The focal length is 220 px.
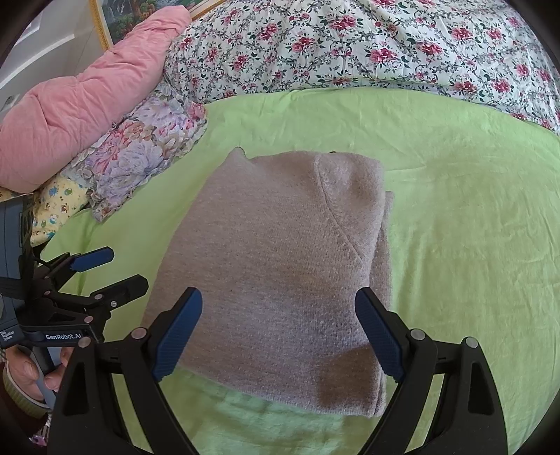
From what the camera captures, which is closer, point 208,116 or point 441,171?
point 441,171

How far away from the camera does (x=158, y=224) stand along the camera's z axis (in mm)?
353

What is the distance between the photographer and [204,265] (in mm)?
191

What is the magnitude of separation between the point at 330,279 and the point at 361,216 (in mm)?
68

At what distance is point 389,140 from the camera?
32.4 cm

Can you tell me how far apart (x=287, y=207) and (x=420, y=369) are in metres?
0.18

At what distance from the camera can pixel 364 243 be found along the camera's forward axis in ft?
0.53

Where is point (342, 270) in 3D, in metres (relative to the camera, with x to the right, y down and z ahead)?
(0.048, 0.030, 0.150)

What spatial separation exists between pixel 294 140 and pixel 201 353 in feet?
1.31

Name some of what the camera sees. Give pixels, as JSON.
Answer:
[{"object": "green sheet", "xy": [473, 245]}]

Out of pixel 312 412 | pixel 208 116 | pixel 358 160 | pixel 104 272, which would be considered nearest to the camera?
pixel 312 412

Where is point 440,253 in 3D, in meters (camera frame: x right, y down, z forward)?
(0.177, 0.025, 0.182)

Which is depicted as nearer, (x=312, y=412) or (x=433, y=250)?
(x=312, y=412)

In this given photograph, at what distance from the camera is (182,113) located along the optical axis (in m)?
0.57

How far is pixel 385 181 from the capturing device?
27.9 centimetres

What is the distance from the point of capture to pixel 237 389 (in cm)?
12.7

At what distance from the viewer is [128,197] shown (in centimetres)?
48.9

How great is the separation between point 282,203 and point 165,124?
21.83 inches
